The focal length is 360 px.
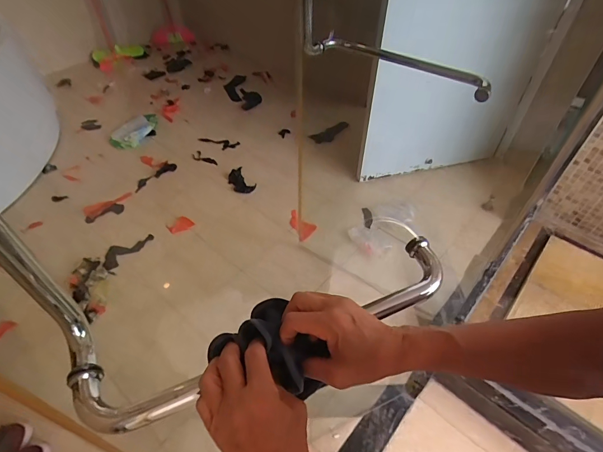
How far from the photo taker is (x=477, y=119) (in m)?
1.247

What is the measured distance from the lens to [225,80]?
5.629ft

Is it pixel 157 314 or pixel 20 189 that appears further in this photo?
pixel 20 189

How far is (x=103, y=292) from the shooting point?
3.920 feet

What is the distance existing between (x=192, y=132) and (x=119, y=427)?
1.437 metres

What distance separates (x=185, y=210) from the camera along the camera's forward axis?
1.418 m

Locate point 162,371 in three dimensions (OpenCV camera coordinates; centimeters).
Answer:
(-39.1, 40.9, 102.8)

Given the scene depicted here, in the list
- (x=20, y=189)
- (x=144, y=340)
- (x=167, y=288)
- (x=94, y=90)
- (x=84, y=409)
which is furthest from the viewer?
(x=94, y=90)

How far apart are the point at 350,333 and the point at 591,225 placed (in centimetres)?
129.7

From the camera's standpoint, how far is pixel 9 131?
1300mm

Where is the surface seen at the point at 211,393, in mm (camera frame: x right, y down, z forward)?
(-79, 147, 319)

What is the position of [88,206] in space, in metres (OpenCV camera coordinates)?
(-0.802, -0.075, 1.372)

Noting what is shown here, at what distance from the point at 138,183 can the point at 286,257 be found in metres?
0.687

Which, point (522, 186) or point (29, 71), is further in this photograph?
point (29, 71)

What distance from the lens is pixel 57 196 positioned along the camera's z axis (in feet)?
4.516

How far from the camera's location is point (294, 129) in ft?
5.047

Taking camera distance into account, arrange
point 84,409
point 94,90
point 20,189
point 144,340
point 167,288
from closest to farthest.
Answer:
point 84,409 → point 144,340 → point 167,288 → point 20,189 → point 94,90

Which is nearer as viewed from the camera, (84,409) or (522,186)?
(84,409)

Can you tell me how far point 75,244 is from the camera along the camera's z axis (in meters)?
1.291

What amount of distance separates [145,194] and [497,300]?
1.334 metres

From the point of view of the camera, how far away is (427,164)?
1.414m

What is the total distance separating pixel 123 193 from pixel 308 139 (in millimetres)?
775

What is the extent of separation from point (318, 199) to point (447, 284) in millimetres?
549
